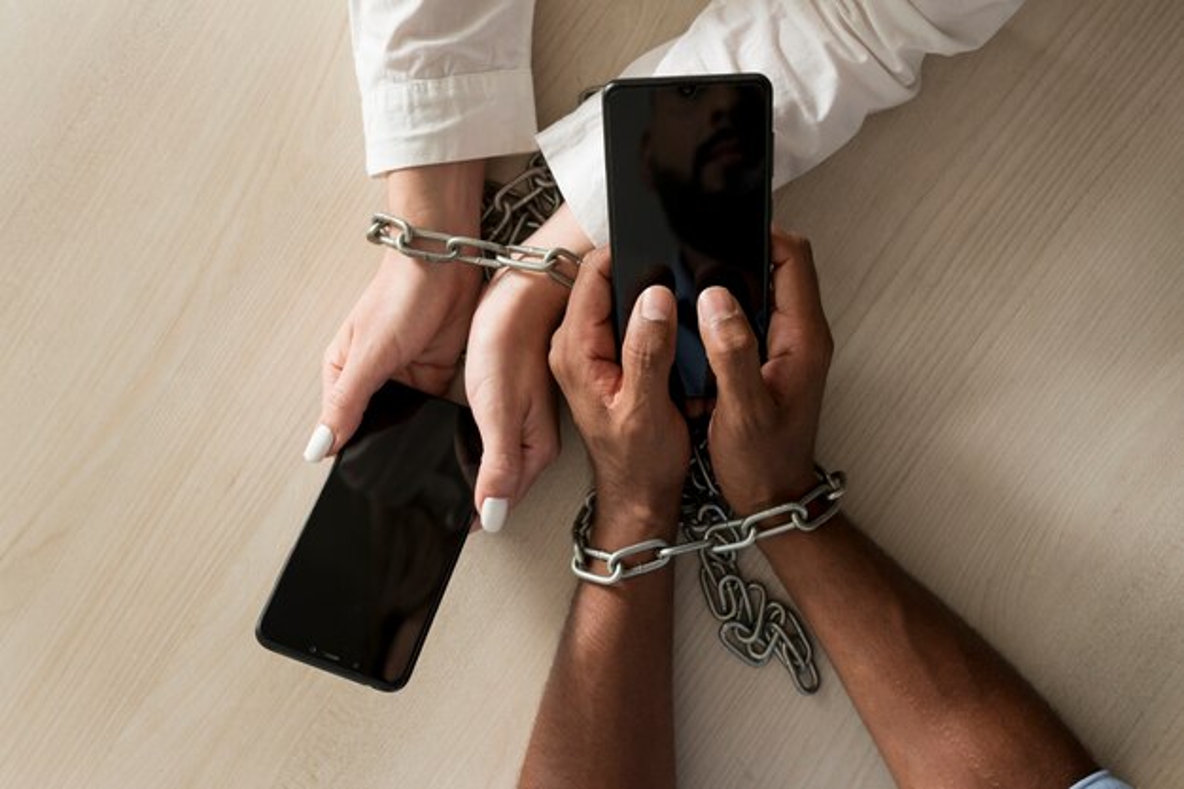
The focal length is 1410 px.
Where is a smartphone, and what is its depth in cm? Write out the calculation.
Location: (689, 199)
Opposite edges: (689, 78), (693, 396)
Apparent size = √((693 − 689)² + (396 − 78)²) = 318 px
True size ≈ 15.5 cm
Distance = focal length × true size ÷ apparent size = 1410 × 15.5 ÷ 318 = 68.7 cm
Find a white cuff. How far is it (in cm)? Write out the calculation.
Location: (449, 120)
Opposite edges: (365, 133), (534, 105)
Apparent size = √((534 − 365)² + (133 − 105)²) = 171 px
True size ≈ 9.0 cm
Distance = focal length × true size ÷ apparent size = 1410 × 9.0 ÷ 171 = 74.2 cm
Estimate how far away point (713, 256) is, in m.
0.695
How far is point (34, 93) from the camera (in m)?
0.793
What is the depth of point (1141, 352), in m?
0.762
